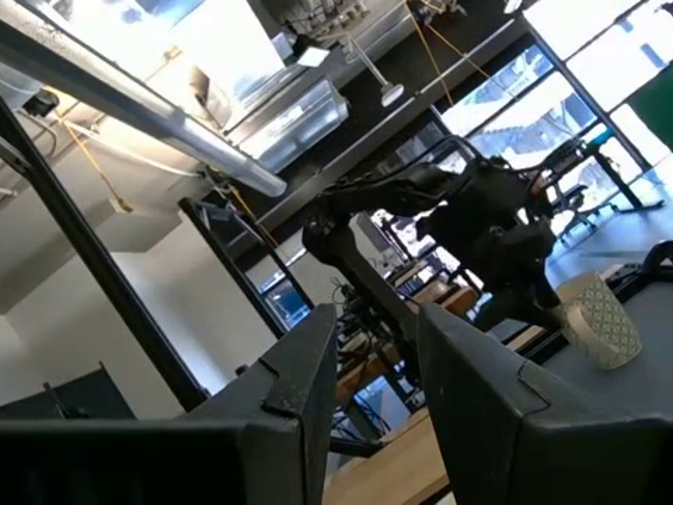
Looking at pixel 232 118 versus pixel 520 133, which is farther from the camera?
pixel 520 133

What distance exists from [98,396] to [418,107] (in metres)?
3.572

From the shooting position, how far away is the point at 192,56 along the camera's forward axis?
268.6cm

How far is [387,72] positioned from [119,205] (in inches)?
104.83

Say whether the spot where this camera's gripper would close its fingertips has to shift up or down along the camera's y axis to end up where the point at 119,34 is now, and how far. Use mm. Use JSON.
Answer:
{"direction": "up", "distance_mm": 1115}

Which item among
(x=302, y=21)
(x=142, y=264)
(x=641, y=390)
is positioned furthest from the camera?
(x=142, y=264)

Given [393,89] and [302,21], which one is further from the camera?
[393,89]

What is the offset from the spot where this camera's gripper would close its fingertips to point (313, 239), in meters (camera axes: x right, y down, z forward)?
(-0.051, -0.042, 0.659)

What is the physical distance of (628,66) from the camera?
3877 millimetres

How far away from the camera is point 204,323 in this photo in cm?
396.2

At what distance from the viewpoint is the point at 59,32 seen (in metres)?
1.872

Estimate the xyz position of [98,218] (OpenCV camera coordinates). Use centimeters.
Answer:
(-180.3, -26.1, 350.0)

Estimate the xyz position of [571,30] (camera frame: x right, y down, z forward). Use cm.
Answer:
(209.5, -198.3, 400.7)

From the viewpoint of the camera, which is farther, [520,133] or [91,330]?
[520,133]

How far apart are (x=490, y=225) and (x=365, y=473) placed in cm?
44.0

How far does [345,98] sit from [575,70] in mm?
2074

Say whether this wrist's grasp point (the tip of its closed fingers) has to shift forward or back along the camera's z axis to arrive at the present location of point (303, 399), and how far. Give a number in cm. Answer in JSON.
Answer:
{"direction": "back", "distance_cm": 4.6}

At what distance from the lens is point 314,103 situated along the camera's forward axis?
3739mm

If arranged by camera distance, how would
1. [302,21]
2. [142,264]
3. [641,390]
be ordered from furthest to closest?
[142,264], [302,21], [641,390]

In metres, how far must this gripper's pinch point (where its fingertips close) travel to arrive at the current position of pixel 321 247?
0.659

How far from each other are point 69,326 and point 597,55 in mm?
4935

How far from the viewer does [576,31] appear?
3.994 meters

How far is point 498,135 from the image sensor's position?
4.235 m

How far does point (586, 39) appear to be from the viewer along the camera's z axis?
3.942 m

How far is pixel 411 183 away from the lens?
0.562 m

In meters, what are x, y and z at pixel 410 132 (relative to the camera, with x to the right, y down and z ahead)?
(0.707, -1.149, 4.376)

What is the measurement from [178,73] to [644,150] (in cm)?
373.8
